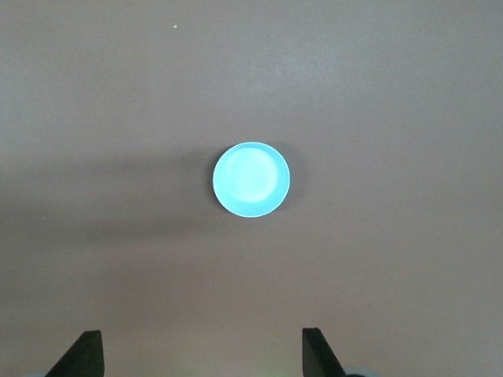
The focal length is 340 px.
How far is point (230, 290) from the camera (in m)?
0.631
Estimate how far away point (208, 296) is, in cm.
63.7
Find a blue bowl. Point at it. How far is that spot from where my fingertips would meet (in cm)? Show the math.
Where the fingertips would meet: pixel (202, 334), depth ~ 16.4 cm
Blue bowl: pixel (251, 172), depth ~ 56.1 cm
Forward = object depth - fingertip depth = 56.1 - 16.4 = 39.7 cm
Right of the fingertips ~ 5.4 cm
Down from the fingertips ~ -12.3 cm
Total distance = sqrt(forward**2 + right**2 + down**2) = sqrt(39.7**2 + 5.4**2 + (-12.3)**2) = 41.9 cm
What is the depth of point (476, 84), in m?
0.512
